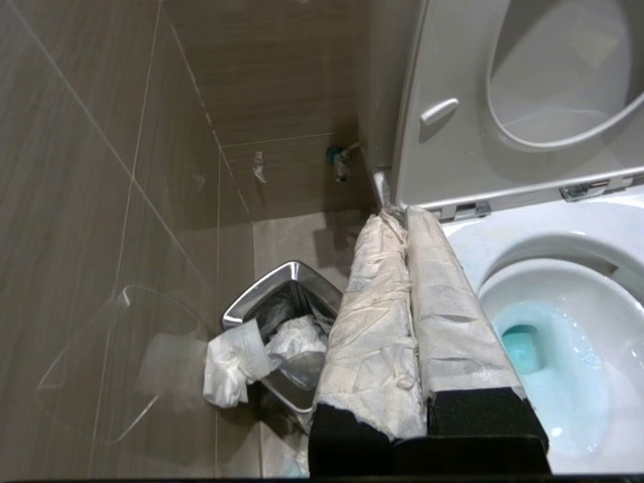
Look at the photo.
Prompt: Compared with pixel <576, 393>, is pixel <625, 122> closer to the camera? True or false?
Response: True

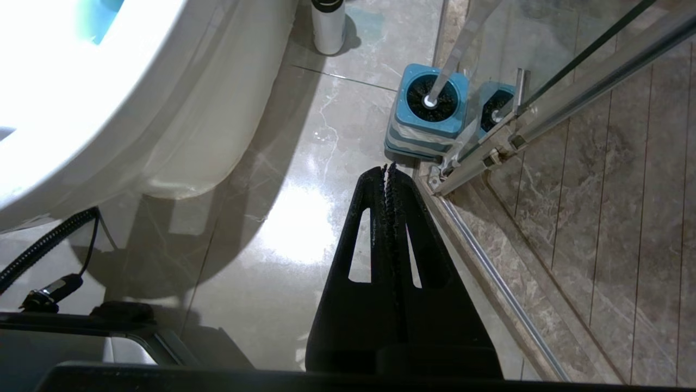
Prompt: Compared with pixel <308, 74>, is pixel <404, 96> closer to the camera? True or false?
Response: True

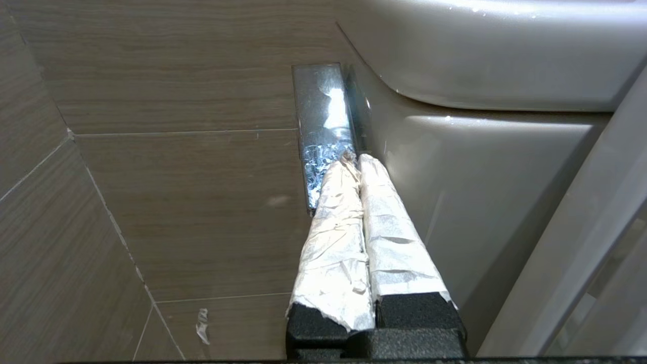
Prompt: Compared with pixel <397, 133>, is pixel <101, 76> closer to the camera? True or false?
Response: False

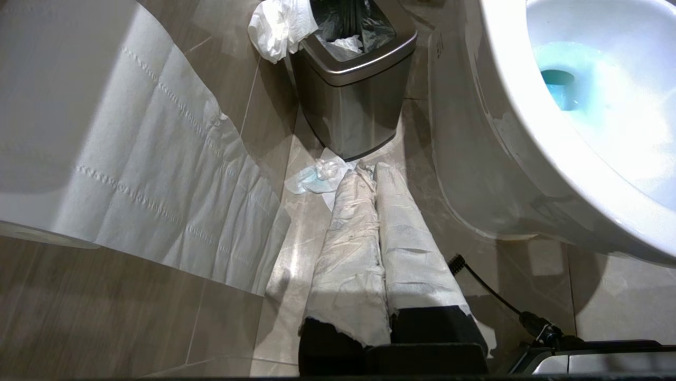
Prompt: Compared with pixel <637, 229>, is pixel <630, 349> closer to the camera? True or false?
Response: False

